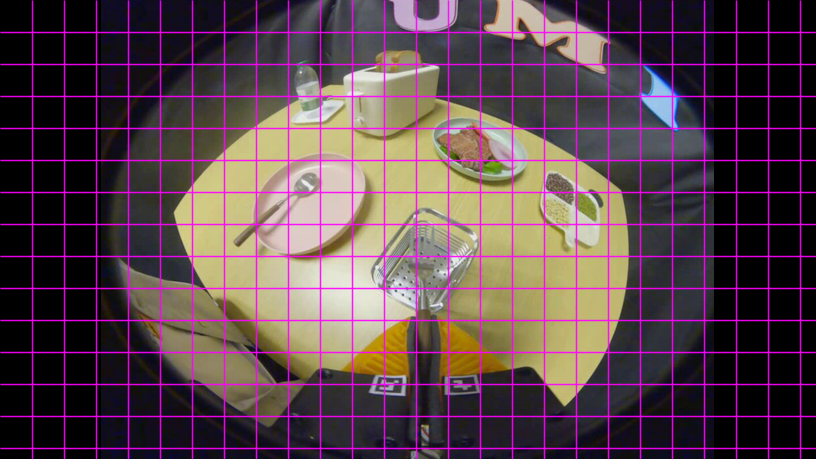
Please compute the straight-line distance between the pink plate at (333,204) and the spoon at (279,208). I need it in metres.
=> roughly 0.102 m
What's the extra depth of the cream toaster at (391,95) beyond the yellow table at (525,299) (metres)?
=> roughly 0.041 m
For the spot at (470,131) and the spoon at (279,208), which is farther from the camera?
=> the spot at (470,131)
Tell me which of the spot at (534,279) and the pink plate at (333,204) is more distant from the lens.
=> the pink plate at (333,204)
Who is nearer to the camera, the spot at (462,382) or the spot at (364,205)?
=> the spot at (462,382)
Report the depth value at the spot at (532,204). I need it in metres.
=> roughly 0.346 m
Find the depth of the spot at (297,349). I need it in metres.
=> roughly 0.243 m
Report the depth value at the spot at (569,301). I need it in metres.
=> roughly 0.260 m
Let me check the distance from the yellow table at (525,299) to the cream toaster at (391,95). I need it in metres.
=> roughly 0.466 m
